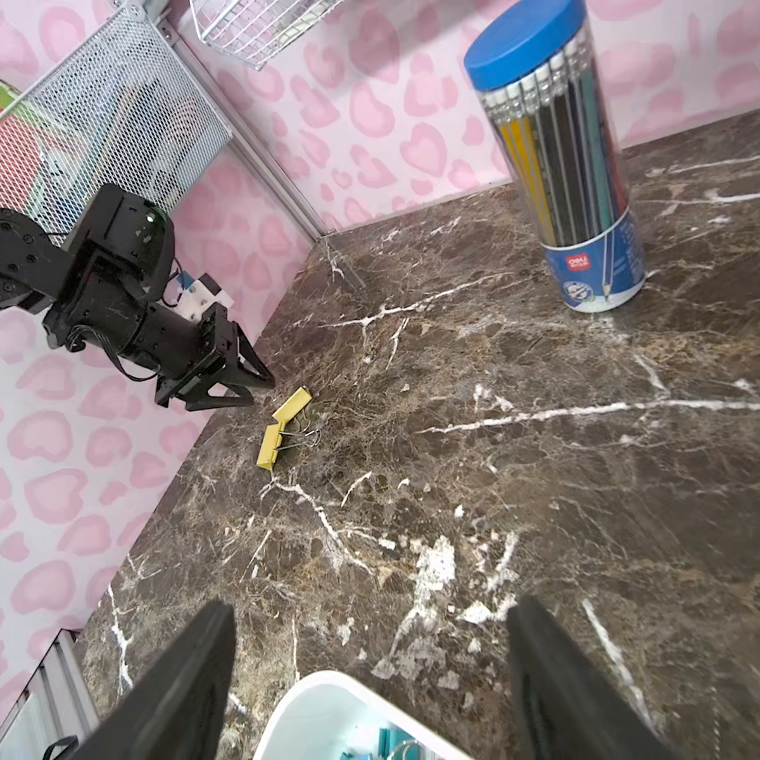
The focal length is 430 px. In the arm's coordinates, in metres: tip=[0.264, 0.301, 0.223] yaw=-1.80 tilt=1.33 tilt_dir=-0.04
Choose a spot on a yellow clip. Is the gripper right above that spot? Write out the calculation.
Yellow clip: pixel (273, 439)
Spot straight below the gripper: (610, 753)
Gap right in the picture ≈ -0.262 m
Gap up in the picture ≈ 0.284 m
Picture right, in the arm's axes = (cos(yaw), sin(yaw)) = (cos(-1.80), sin(-1.80)) = (-0.227, -0.974)
Picture up, in the arm's axes = (-sin(yaw), cos(yaw)) = (0.974, -0.227)
Move = gap right · picture right + gap up · picture up = -0.262 · (-0.227, -0.974) + 0.284 · (0.974, -0.227) = (0.336, 0.191) m
New position = tip + move = (0.264, 0.301) + (0.336, 0.191) = (0.600, 0.492) m
Length of the move = √(0.336² + 0.191²) = 0.386 m
Lined up (within 0.02 m)? 0.386 ≥ 0.02, so no
